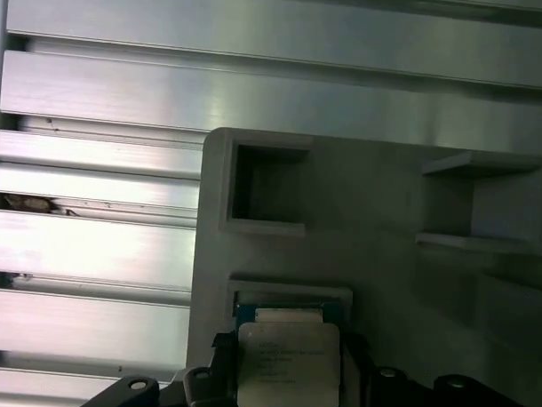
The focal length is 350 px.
If you measured from the camera, how much farther would the spot at pixel (133, 64) be than the cpu at (284, 365)?
A. 0.052 m
B. 0.035 m
-> B
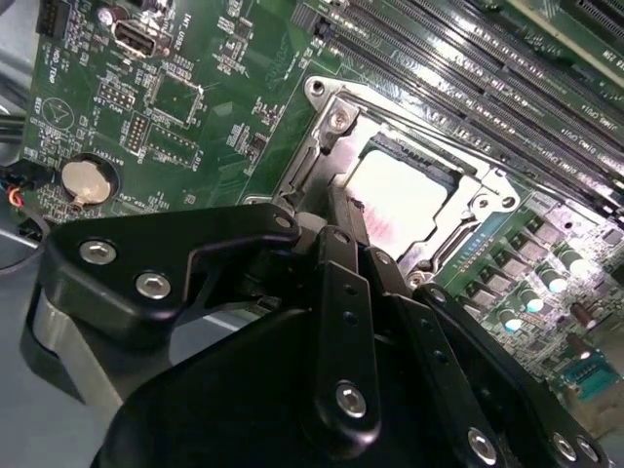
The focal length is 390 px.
If you measured from the camera, how much farther would the spot at pixel (83, 173) be than the spot at pixel (234, 421)?
A. 0.642 m
B. 0.346 m
C. 0.100 m
D. 0.186 m
-> C
